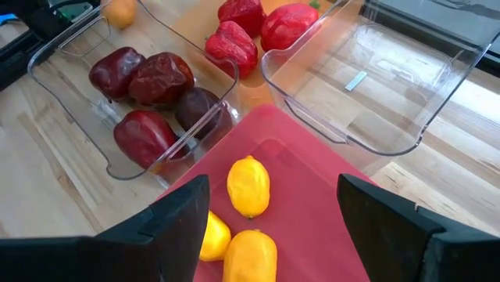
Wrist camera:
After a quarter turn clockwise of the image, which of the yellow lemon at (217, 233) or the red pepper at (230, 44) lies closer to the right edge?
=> the red pepper
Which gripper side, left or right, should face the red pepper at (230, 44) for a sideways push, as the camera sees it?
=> left
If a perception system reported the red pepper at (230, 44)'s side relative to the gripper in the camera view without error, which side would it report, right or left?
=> left
